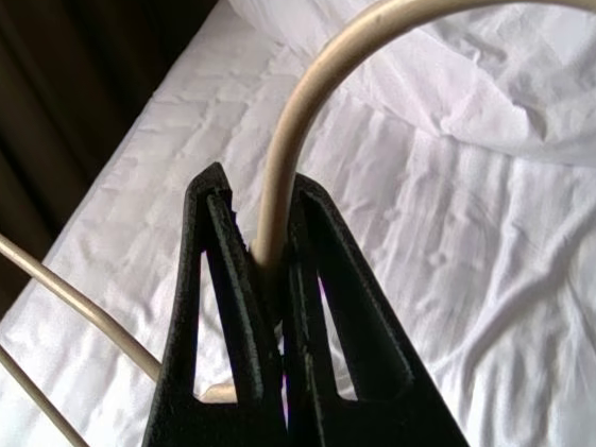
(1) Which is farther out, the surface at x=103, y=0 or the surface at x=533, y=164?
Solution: The surface at x=103, y=0.
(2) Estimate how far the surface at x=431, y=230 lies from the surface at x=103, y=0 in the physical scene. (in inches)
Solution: 49.7 inches.
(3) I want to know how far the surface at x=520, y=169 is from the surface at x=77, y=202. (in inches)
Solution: 44.3 inches.
